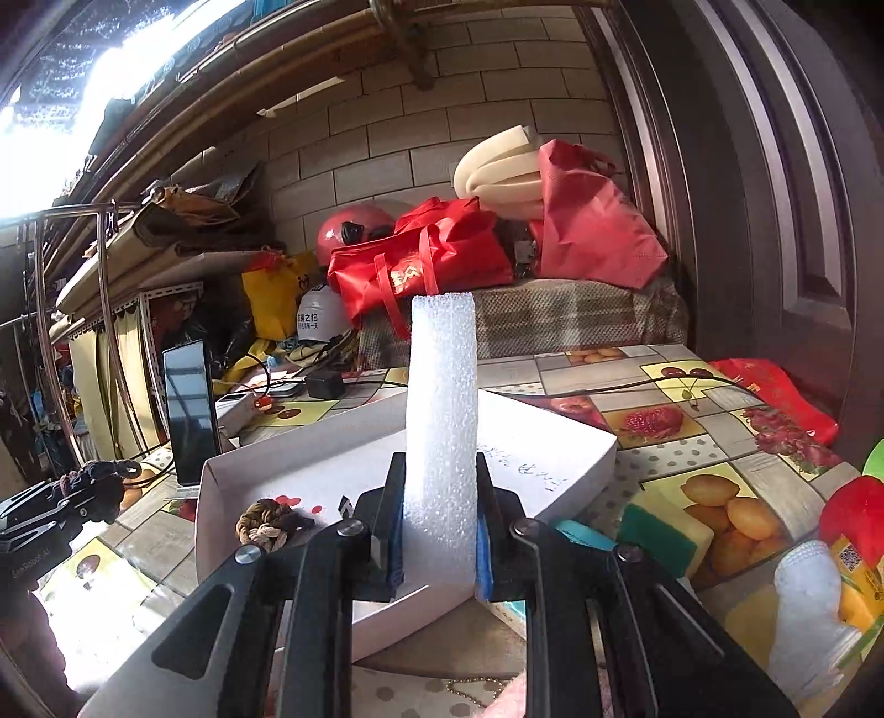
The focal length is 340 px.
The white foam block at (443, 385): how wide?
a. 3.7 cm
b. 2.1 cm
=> b
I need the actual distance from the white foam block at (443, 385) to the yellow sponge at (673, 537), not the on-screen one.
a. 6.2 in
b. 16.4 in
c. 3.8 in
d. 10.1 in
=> a
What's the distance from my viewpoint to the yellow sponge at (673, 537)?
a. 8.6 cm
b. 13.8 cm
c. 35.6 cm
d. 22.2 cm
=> b
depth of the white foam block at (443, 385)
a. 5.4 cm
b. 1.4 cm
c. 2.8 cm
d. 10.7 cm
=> d
